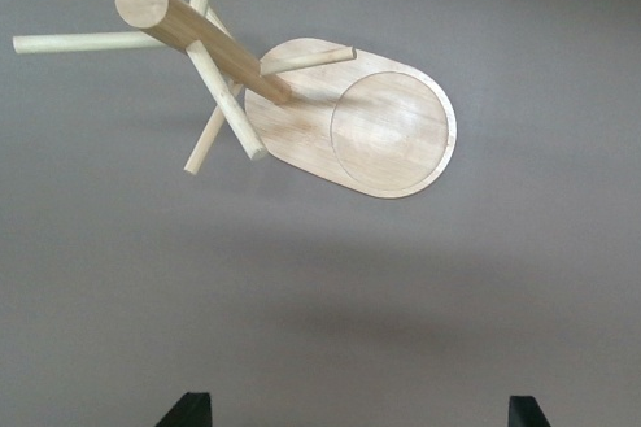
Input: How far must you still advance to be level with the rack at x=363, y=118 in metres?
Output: 0.356 metres
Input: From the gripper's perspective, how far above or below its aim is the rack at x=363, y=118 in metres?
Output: 0.128 metres up
